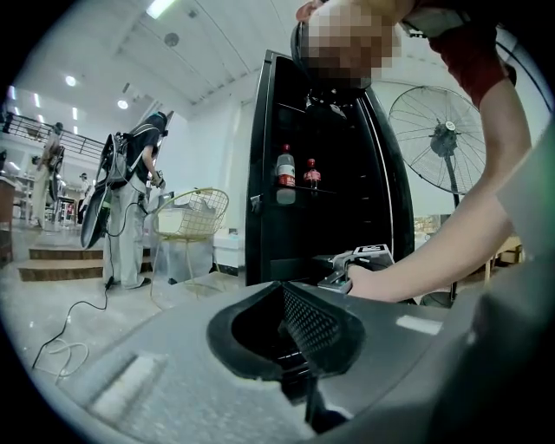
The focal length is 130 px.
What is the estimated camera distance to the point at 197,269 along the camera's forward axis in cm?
117.8

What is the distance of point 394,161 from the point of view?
26.7cm

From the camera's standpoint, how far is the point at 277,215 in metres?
0.449

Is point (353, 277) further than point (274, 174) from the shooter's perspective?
No

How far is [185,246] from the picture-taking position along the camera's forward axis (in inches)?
40.43

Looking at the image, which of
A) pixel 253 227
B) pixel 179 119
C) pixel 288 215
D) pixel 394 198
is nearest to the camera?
pixel 253 227

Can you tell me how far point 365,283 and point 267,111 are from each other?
1.112 ft

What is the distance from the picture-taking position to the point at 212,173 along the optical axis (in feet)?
4.958

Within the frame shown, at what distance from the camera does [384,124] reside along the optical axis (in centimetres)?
27.5

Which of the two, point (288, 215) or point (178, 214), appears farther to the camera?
point (178, 214)

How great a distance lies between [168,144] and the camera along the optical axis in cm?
212.0

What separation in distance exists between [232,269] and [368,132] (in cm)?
147.4

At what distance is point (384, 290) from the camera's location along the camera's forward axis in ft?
0.468

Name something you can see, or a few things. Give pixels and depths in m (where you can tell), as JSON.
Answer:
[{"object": "standing fan", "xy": [444, 140]}, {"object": "glass shelf", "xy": [323, 193]}, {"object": "tall black fridge", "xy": [329, 174], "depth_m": 0.451}, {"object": "backpack", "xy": [115, 161]}, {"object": "wire chair", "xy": [195, 218]}]

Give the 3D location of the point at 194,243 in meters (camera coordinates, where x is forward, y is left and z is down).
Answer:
(1.179, 0.852, 0.242)

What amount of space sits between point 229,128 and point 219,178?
0.780m

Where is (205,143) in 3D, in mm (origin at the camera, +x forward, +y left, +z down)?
(1634, 1083, -1124)

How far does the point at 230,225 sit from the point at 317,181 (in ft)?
4.355
